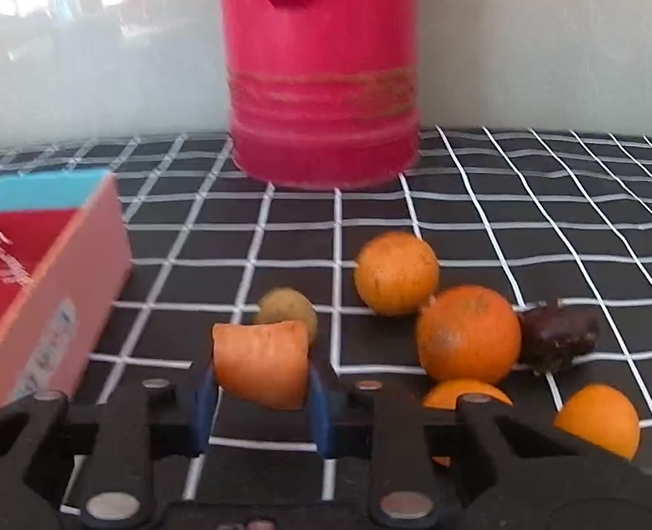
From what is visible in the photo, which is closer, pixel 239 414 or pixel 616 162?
pixel 239 414

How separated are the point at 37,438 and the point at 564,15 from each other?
1.620 feet

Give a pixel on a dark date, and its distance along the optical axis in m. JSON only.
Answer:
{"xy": [558, 334], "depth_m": 0.178}

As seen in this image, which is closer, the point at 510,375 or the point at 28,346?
the point at 28,346

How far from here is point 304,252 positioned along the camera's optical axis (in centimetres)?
26.7

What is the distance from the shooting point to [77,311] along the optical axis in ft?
0.606

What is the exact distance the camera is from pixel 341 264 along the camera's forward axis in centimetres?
25.7

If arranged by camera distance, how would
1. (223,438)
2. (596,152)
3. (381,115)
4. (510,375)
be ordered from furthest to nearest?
(596,152) > (381,115) > (510,375) > (223,438)

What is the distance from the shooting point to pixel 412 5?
0.302m

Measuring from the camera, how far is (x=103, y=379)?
18.9 cm

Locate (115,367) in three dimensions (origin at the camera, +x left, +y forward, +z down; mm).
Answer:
(89, 195, 45)

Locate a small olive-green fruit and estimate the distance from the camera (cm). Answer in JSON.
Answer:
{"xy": [287, 307], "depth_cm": 19.6}

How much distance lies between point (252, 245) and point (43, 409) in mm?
200

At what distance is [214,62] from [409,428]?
0.412m

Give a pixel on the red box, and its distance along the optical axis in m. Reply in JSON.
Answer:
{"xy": [87, 252], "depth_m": 0.195}

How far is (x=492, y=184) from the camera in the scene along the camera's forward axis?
0.334 m

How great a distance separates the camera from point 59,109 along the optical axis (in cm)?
43.5

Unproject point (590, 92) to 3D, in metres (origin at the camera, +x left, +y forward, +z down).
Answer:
(-0.269, 0.424, -0.165)

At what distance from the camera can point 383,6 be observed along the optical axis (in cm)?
28.1

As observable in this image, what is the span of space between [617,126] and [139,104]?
0.486 m
